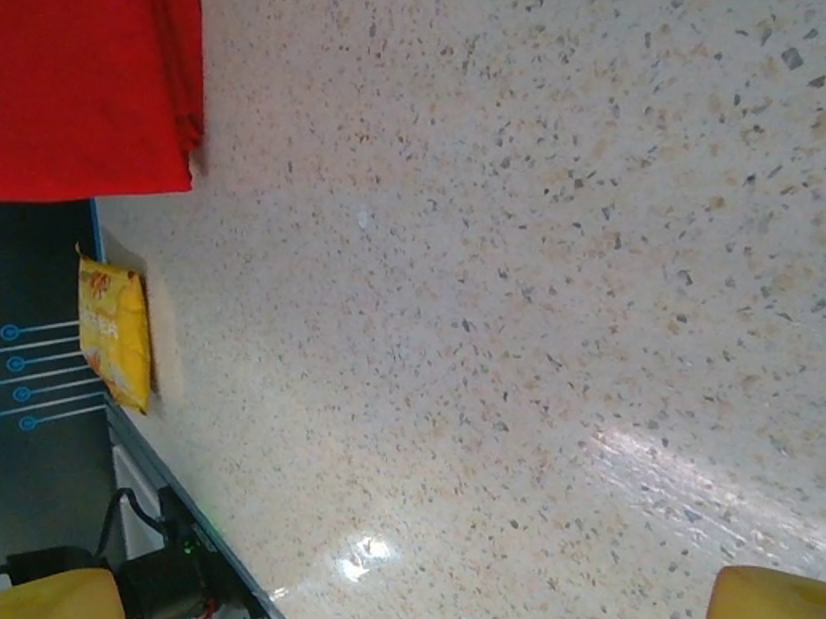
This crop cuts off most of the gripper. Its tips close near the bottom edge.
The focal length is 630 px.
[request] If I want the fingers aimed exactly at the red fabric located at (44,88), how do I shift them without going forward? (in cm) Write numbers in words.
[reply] Left by twenty centimetres, then up by six centimetres.
